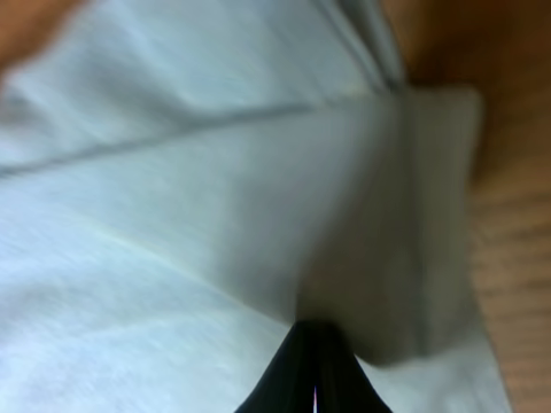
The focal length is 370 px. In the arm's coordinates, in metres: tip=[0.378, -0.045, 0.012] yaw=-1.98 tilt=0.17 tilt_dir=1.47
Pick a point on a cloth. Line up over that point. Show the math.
Cloth: pixel (208, 170)
Going straight down, the gripper lands at: (321, 300)
Gap right in the image ≈ -0.031 m
Gap up in the image ≈ 0.038 m
Image right, in the arm's axes = (cos(yaw), sin(yaw)) = (cos(-1.98), sin(-1.98)) = (-0.398, -0.917)
Image up, in the arm's axes = (-sin(yaw), cos(yaw)) = (0.917, -0.398)
Move = gap right × image right + gap up × image up = -0.031 × (-0.398, -0.917) + 0.038 × (0.917, -0.398) = (0.047, 0.013) m
New position = tip + move = (0.378, -0.045) + (0.047, 0.013) = (0.425, -0.032) m
Distance to move = √(0.047² + 0.013²) = 0.049 m
Lined up to begin with (within 0.02 m)? 0.049 ≥ 0.02, so no
